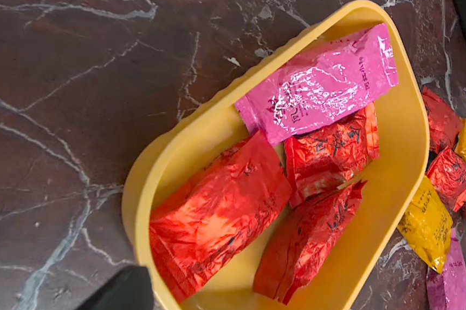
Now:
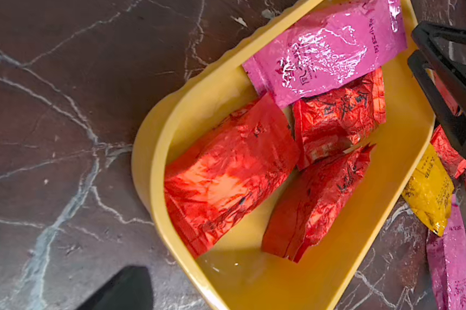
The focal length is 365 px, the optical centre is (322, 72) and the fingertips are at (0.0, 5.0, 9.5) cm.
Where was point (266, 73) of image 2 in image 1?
[257, 111]
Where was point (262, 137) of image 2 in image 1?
[253, 176]
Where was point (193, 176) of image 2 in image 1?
[183, 216]
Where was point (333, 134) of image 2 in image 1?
[326, 170]
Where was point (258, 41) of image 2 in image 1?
[250, 80]
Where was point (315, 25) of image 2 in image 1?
[305, 64]
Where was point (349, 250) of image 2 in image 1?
[342, 288]
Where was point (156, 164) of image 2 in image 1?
[143, 205]
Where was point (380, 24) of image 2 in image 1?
[370, 61]
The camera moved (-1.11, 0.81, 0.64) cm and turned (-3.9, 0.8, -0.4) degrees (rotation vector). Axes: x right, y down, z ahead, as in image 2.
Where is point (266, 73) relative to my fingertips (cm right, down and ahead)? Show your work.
Same point in image 1: (257, 111)
Lens distortion: small
Without the rotation = (257, 111) rotated by (3.9, -0.8, 0.4) degrees = (252, 86)
Disparity in x = 252 - 266 = -14 px
Pixels from centre = 252 - 322 = -70 px
Depth = (focal length * move right - pixels from centre * move ahead) / disparity = (365 * (-1.11) - (-70) * 0.64) / (-14) = (-405.15 - (-44.8)) / (-14) = -360.35 / (-14) = 25.7 cm
Right of the camera = (x - centre x) * depth / focal length = (266 - 322) * 25.7 / 365 = -3.9 cm
Down from the camera = (y - centre y) * depth / focal length = (73 - 72) * 25.7 / 365 = 0.1 cm
From the fingertips = (right, down, depth) - fingertips = (-3.9, 0.1, 25.7) - (0.0, 5.0, 9.5) = (-3.9, -4.9, 16.2) cm
If I closed now, would that point be between the fingertips? no
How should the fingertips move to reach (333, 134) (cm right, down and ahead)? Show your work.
Same point in image 1: (326, 170)
Lens distortion: small
Without the rotation = (326, 170) rotated by (3.9, -0.8, 0.4) degrees = (320, 144)
Disparity in x = 320 - 333 = -13 px
Pixels from centre = 320 - 322 = -2 px
Depth = (focal length * move right - pixels from centre * move ahead) / disparity = (365 * (-1.11) - (-2) * 0.64) / (-13) = (-405.15 - (-1.28)) / (-13) = -403.87 / (-13) = 31.1 cm
Right of the camera: about 1.0 cm
Down from the camera: about 4.9 cm
From the fingertips = (right, down, depth) - fingertips = (1.0, 4.9, 31.1) - (0.0, 5.0, 9.5) = (1.0, -0.1, 21.6) cm
If I closed now, would that point be between the fingertips? no
